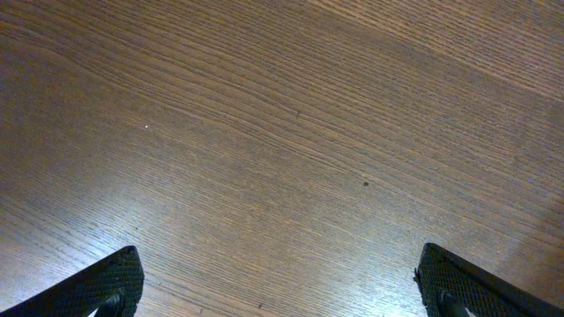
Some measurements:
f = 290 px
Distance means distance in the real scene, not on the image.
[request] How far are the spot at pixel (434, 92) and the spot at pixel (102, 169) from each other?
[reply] roughly 269 millimeters
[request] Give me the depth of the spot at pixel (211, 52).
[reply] roughly 213 millimeters
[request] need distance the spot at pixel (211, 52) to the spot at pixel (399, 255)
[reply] roughly 220 millimeters
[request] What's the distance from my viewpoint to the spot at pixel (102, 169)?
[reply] roughly 237 millimeters
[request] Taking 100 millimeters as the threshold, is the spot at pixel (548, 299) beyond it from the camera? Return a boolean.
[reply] true
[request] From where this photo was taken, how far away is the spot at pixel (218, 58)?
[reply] roughly 214 millimeters
